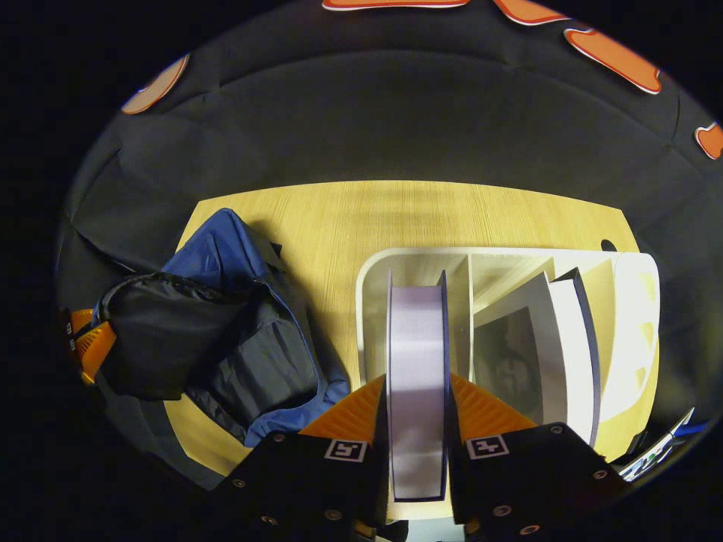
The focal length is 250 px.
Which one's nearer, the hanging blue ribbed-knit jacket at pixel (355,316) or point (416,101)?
Not in frame
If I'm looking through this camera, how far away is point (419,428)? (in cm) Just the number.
10.2
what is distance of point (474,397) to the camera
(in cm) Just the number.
10.1
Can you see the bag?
Yes
